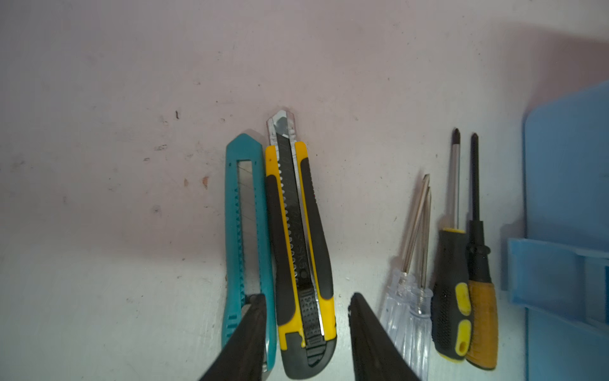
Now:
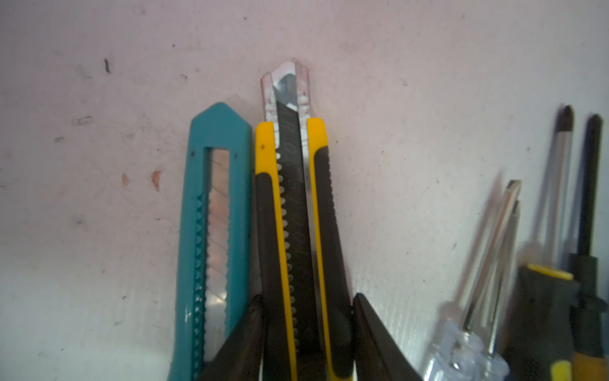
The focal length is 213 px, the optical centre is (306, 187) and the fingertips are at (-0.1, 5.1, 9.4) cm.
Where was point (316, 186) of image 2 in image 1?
[302, 182]
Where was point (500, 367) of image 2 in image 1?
[428, 293]
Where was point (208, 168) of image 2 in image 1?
[238, 172]
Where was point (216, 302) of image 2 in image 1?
[252, 257]
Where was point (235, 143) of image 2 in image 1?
[254, 156]
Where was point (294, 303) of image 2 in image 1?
[294, 255]
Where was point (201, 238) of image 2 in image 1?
[239, 214]
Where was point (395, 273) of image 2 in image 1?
[358, 237]
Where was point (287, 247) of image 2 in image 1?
[287, 220]
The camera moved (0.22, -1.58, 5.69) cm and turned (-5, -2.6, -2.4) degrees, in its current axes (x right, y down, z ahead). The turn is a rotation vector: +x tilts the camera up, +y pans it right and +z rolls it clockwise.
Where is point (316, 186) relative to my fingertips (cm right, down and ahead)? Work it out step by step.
In image 1: (302, 182)
Lens distortion: small, but non-square pixels can throw off triangulation
Depth ≈ 8.3 cm
Right of the camera = (x - centre x) * depth / focal length = (316 - 306) * 8.3 / 213 = 0.4 cm
Down from the camera = (y - centre y) * depth / focal length = (186 - 187) * 8.3 / 213 = 0.0 cm
Offset = (right, down, depth) - fingertips = (0.4, 0.0, 8.3) - (-0.1, 5.1, 9.4) = (0.5, -5.1, -1.1) cm
Between the fingers? no
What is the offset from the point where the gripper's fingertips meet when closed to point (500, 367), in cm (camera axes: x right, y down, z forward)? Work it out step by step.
In image 1: (428, 293)
Lens distortion: small
Corrected for the turn = (428, 293) rotated by (5, 2.6, 2.4) degrees = (432, 278)
Parallax in y = 278 - 367 = -89 px
Pixels from centre = 278 - 187 = 91 px
Depth = (focal length * move down - pixels from centre * move ahead) / parallax = (213 * (-1.58) - 91 * 5.69) / (-89) = (-336.54 - 517.79) / (-89) = -854.33 / (-89) = 9.6 cm
Right of the camera ≈ 8.8 cm
Down from the camera ≈ 7.6 cm
Offset = (right, down, depth) - fingertips = (8.8, 7.6, 9.6) - (-0.1, 5.1, 9.4) = (8.9, 2.5, 0.2) cm
Between the fingers? no
